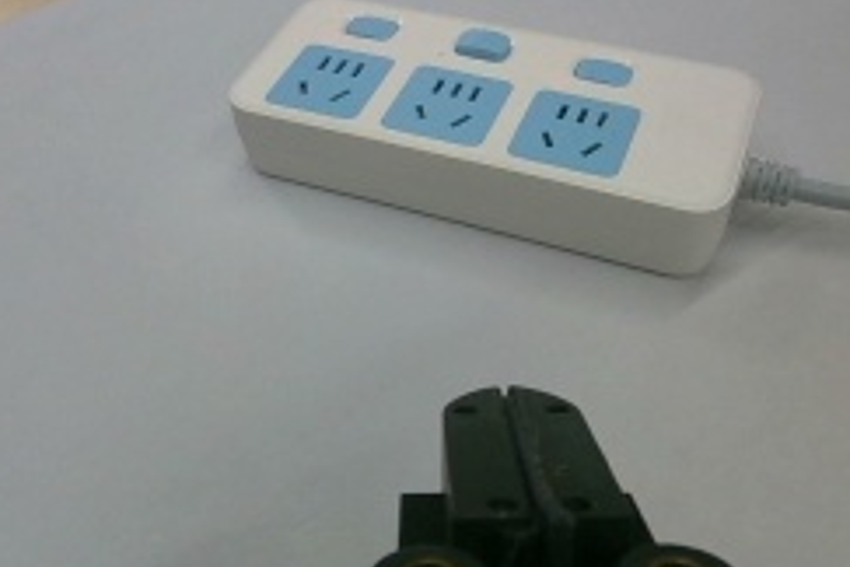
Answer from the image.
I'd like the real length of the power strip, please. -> 16.6 cm
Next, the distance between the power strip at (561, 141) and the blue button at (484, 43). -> 5.4 cm
